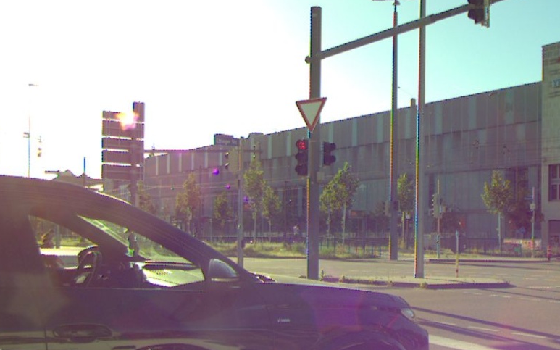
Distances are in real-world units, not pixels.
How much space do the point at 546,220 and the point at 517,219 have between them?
3.73 m

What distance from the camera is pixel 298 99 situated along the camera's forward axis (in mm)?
16567

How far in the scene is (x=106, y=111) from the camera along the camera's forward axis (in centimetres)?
3287

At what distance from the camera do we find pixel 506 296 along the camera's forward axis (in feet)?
46.5

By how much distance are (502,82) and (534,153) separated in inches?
343

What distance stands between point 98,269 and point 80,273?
1.48ft

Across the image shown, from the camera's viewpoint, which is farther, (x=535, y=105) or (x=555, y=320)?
(x=535, y=105)

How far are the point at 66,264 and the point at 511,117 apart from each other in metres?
78.0

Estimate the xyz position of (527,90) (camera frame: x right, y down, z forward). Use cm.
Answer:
(2615, -844, 7627)

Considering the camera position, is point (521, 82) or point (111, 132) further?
point (521, 82)

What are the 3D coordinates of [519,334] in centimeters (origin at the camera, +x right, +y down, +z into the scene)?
(317, 203, 933)

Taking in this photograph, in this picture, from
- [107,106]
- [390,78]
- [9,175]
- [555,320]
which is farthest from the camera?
[390,78]

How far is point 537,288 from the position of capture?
53.7 feet

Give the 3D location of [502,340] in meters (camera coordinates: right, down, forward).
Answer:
(2.74, 1.96, 8.67)

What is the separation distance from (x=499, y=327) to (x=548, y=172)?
6828 cm

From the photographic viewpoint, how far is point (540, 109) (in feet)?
244

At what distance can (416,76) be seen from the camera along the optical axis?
19904 mm

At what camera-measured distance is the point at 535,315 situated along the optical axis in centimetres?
1141

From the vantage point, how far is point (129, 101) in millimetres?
33487

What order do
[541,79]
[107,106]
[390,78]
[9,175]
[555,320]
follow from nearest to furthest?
[9,175] < [555,320] < [107,106] < [390,78] < [541,79]

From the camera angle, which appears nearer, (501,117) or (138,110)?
(138,110)

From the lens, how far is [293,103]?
16.4 metres

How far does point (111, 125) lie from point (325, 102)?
18.5 m
